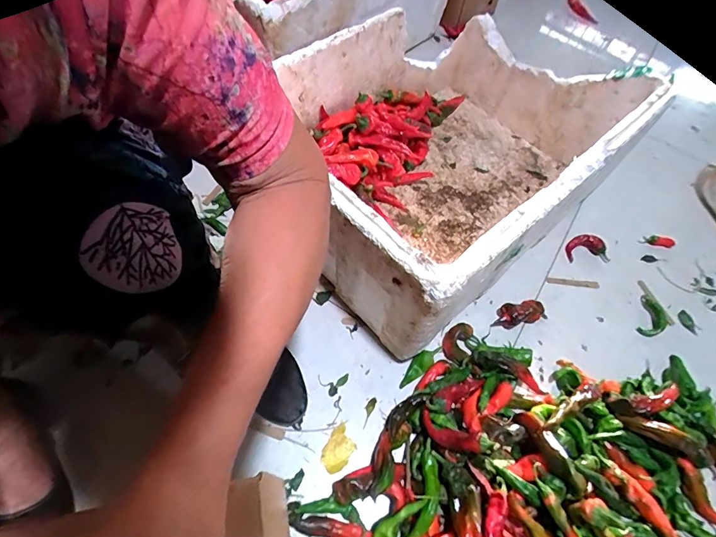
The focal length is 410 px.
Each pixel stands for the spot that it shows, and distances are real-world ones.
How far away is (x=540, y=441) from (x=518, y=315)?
204 millimetres

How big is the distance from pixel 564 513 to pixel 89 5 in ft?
2.06

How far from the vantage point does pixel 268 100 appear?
0.895 ft

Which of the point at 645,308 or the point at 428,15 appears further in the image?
the point at 428,15

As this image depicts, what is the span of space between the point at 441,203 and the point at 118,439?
0.66 metres

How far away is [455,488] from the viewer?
50.5 centimetres

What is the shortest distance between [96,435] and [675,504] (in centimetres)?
81.5

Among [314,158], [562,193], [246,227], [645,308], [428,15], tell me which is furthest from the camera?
[428,15]

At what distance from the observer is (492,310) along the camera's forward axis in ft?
2.32

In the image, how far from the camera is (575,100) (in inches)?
32.92

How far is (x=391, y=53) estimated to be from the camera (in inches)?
30.67

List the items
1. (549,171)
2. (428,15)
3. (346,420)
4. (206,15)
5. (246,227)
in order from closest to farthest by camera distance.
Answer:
(206,15) → (246,227) → (346,420) → (549,171) → (428,15)

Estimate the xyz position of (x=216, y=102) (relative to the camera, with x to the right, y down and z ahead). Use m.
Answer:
(-0.085, -0.100, 0.243)

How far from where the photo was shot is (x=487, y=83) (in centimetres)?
89.4

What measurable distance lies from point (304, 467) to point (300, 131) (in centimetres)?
46.0

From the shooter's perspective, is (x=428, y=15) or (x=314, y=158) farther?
(x=428, y=15)

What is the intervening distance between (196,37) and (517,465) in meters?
0.57

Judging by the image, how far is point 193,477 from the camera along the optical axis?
0.18m

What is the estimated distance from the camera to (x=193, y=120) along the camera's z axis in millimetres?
247

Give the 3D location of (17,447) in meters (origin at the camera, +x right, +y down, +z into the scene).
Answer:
(-0.407, 0.214, 0.490)

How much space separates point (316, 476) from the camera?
559mm

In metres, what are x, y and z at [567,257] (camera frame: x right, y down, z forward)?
(0.407, -0.022, 0.787)

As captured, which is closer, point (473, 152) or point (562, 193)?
point (562, 193)
